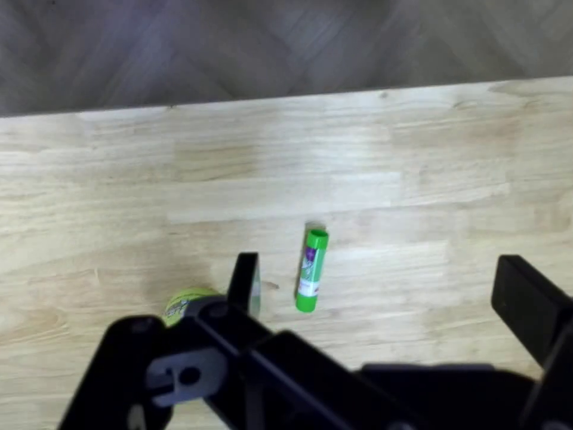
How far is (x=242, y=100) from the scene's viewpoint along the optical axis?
0.478 metres

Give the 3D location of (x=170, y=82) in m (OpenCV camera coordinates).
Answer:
(-0.298, -0.341, 1.135)

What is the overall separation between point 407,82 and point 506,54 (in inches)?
10.35

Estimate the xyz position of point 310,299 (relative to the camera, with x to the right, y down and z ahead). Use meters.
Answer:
(0.029, 0.105, 0.540)

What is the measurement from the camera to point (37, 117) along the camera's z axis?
0.479 metres

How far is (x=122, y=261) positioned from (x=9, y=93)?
0.863 metres

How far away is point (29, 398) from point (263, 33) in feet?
2.984

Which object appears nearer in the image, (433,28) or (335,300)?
(335,300)

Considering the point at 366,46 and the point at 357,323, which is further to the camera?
the point at 366,46

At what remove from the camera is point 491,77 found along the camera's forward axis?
3.758ft

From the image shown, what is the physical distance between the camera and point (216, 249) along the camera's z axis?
1.771 ft

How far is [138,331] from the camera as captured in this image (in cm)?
10.5

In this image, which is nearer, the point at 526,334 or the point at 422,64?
the point at 526,334

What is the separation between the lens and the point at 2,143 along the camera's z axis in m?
0.487

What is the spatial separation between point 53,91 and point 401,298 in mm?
1029

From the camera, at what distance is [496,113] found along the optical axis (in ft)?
1.601

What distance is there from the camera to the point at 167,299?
1.851 feet

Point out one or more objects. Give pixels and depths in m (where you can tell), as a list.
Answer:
- glue stick (311,272): 0.527 m
- tennis ball (184,301)
